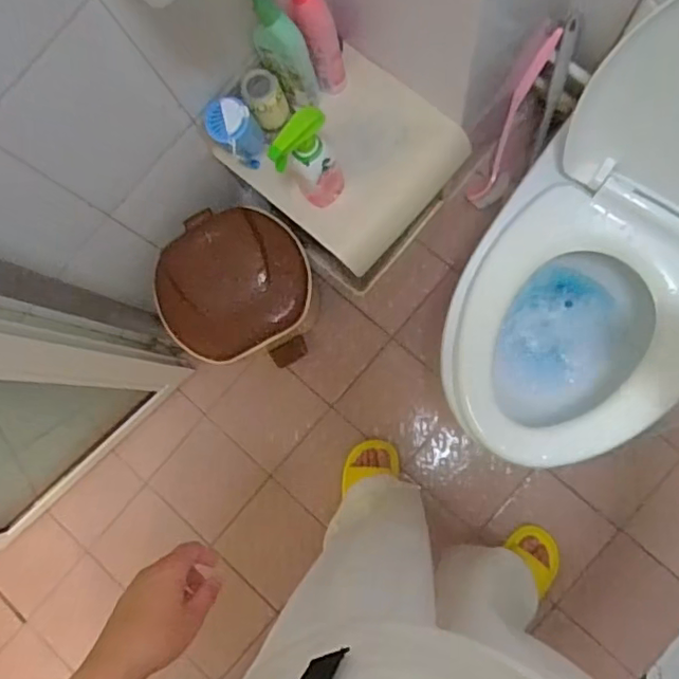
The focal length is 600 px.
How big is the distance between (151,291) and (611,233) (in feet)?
2.541

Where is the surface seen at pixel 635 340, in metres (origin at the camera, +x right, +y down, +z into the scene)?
(0.531, 0.001, 1.091)

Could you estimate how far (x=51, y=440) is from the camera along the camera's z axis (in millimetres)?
1314

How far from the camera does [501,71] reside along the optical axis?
1123 mm

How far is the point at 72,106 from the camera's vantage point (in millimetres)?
769

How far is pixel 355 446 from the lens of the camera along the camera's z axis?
127.4 centimetres

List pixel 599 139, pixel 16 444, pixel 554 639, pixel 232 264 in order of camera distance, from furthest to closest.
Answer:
pixel 16 444
pixel 554 639
pixel 232 264
pixel 599 139

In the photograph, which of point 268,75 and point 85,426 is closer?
point 268,75

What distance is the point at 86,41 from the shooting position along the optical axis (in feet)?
2.377

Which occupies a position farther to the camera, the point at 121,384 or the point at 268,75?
the point at 121,384

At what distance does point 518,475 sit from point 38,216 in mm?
995

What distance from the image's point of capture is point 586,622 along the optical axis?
119.6cm

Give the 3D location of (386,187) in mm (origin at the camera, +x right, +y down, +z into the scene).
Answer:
(78, -251, 1000)

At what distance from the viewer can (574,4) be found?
3.289 feet

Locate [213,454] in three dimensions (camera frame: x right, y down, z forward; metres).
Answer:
(-0.276, 0.250, 1.316)

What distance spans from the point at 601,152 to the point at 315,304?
2.083ft

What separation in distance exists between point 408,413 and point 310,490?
264 mm

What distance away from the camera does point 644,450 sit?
1.200 metres

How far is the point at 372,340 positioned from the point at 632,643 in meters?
0.784

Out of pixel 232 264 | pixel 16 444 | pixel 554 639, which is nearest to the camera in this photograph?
pixel 232 264

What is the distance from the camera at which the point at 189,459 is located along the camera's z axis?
132.2 centimetres

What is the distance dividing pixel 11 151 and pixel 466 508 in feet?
3.336

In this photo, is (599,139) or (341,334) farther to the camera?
(341,334)
